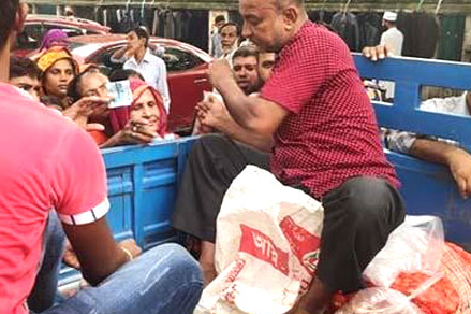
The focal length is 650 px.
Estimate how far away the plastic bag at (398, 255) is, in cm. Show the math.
Endpoints: (437, 216), (385, 287)
Real size ≈ 33.3 cm
Apparent size = √((437 - 385)² + (287 - 216)²) = 88 px
Distance = focal length · real size / apparent size = 650 · 33.3 / 88 = 246.0 cm
